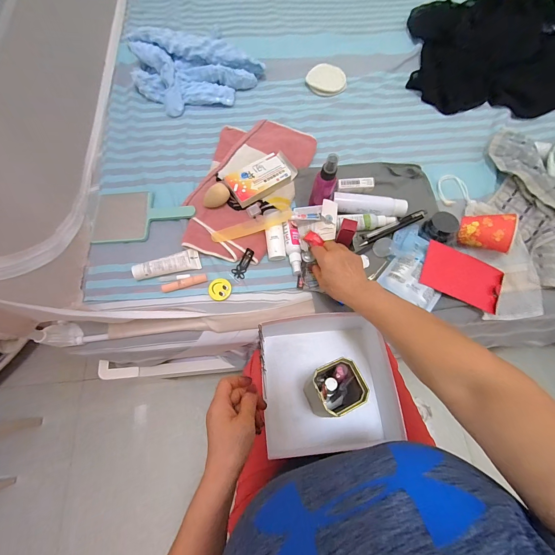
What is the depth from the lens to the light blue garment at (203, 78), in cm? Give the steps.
Edge pixels: (128, 47), (264, 75)
Physical size across the view ~ 33.2 cm
Apparent size = sqrt((264 - 128)**2 + (75 - 47)**2) = 139 px
Focal length ~ 280 px
Distance = focal length * physical size / apparent size = 280 * 33.2 / 139 = 66.9 cm
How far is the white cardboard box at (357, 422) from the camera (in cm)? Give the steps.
Edge pixels: (262, 390), (393, 374)
Physical size across the view ~ 22.6 cm
Apparent size = sqrt((393 - 262)**2 + (390 - 374)**2) = 132 px
Distance = focal length * physical size / apparent size = 280 * 22.6 / 132 = 47.9 cm
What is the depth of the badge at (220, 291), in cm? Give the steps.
Edge pixels: (208, 289), (232, 289)
Physical size across the view ~ 4.6 cm
Apparent size = 232 - 208 = 24 px
Distance = focal length * physical size / apparent size = 280 * 4.6 / 24 = 53.7 cm
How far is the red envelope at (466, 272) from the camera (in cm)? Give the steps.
Edge pixels: (424, 260), (499, 294)
Physical size across the view ~ 15.1 cm
Apparent size = sqrt((499 - 424)**2 + (294 - 260)**2) = 82 px
Distance = focal length * physical size / apparent size = 280 * 15.1 / 82 = 51.6 cm
